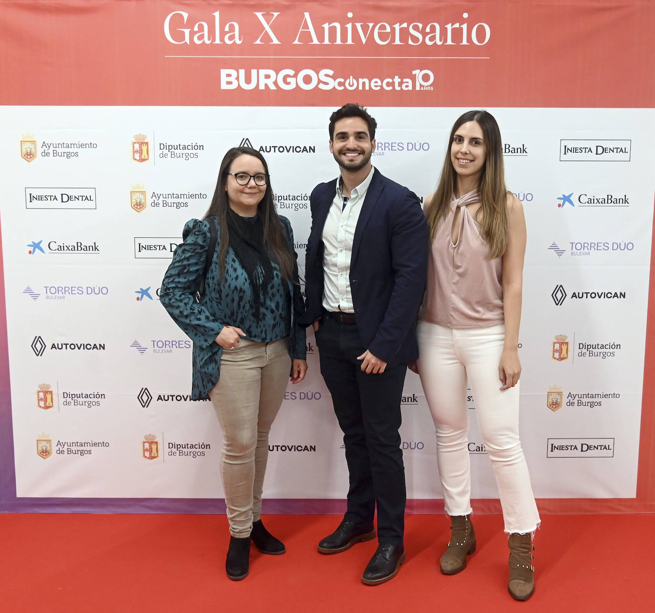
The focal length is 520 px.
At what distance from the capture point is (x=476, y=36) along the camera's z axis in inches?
95.6

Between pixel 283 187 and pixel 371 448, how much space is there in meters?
1.29

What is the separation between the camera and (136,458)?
8.78 ft

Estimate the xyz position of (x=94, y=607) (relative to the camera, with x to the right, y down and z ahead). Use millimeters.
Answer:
(-898, 1158, 1998)

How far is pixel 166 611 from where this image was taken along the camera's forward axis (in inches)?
77.7

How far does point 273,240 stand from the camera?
6.95 ft

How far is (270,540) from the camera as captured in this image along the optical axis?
2.34 metres

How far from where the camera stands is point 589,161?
2.49 m

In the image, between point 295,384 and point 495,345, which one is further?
point 295,384

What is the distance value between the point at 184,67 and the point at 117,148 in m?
0.50

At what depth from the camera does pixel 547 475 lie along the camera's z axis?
2.66 meters

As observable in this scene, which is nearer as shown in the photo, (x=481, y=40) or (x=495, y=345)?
(x=495, y=345)

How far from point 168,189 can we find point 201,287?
28.1 inches

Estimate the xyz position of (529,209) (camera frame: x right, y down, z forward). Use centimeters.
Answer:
(98, -47, 252)

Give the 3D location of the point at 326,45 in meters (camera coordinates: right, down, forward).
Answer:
(-0.01, -1.23, 2.43)

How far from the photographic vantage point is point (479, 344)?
2010 millimetres

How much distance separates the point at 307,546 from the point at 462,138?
6.19 feet

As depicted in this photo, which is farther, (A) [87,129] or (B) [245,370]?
(A) [87,129]

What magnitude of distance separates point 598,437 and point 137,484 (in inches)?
93.7

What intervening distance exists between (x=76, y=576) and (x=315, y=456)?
1.17m

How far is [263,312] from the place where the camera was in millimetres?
2070
